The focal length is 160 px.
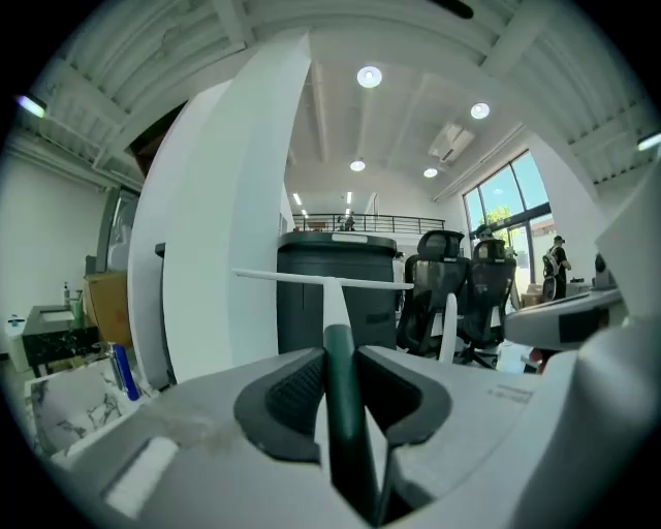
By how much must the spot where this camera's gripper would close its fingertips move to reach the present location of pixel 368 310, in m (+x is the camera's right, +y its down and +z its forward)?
(0.123, 0.108, 0.481)

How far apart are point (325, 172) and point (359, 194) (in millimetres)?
1575

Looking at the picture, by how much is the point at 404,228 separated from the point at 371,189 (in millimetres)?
1990

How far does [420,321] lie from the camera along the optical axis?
942 millimetres

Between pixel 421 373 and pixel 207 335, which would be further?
pixel 207 335

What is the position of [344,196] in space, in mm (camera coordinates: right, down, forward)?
(387, -2860, 5797)

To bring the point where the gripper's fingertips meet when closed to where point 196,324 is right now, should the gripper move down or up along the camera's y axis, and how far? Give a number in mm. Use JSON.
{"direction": "down", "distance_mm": 55}

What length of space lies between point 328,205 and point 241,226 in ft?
20.504

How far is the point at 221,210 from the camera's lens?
0.250 metres

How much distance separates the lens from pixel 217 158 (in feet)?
0.848

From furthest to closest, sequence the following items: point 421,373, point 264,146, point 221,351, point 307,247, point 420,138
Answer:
1. point 420,138
2. point 307,247
3. point 264,146
4. point 221,351
5. point 421,373

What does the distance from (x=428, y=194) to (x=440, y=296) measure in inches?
248.16

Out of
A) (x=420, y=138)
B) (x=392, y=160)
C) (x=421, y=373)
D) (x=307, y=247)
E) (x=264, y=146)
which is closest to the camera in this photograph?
(x=421, y=373)

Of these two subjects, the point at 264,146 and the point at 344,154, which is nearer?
the point at 264,146

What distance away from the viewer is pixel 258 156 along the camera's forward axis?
1.025ft

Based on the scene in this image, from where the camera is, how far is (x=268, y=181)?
1.252ft

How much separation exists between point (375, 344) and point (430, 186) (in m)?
6.954

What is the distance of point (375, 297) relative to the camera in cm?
60.7

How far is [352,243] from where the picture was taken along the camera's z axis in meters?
0.538

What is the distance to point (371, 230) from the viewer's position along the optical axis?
5815mm

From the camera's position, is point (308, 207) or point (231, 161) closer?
point (231, 161)

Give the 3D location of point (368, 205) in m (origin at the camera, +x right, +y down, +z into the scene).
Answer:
(1.343, -2.574, 5.896)

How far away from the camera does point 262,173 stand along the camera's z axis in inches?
13.64

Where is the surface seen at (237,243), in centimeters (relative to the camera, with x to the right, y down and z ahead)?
(-18.9, -5.1, 27.2)

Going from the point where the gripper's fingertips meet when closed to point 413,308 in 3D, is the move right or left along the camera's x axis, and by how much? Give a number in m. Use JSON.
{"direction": "right", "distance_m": 0.507}

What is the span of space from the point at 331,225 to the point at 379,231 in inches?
74.83

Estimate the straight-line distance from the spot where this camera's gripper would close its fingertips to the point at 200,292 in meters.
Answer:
0.291
